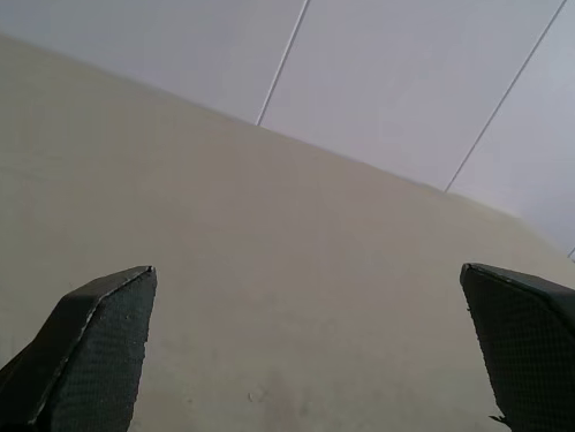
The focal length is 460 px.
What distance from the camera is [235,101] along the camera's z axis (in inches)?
27.28

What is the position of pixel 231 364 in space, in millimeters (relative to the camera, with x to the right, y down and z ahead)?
(-28, 75, 225)

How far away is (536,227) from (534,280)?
39.05 inches

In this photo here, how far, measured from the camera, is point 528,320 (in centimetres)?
8.0

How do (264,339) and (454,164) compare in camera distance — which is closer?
(264,339)

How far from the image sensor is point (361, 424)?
0.739ft

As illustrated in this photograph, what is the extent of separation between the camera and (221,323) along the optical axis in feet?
0.82

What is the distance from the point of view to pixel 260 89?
0.69 m

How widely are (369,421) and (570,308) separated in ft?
0.59

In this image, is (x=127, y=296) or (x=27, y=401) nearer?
(x=27, y=401)

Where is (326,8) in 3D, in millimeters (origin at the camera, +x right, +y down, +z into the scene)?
(56, -295, 658)

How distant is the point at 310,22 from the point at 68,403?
2.221 feet

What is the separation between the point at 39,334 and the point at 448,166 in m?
0.85

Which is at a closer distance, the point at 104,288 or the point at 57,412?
the point at 57,412

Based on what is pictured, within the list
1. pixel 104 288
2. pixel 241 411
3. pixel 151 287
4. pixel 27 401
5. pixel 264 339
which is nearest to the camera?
pixel 27 401

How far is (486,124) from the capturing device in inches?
32.22

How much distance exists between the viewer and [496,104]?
80.2cm

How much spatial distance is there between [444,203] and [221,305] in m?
0.61

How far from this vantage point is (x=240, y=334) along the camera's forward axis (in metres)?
0.25

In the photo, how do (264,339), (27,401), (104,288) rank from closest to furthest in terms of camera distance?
(27,401) < (104,288) < (264,339)

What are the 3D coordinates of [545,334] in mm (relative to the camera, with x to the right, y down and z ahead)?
(43, 20, 75)

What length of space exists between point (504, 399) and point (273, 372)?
0.16 m

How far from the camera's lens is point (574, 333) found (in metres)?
0.07
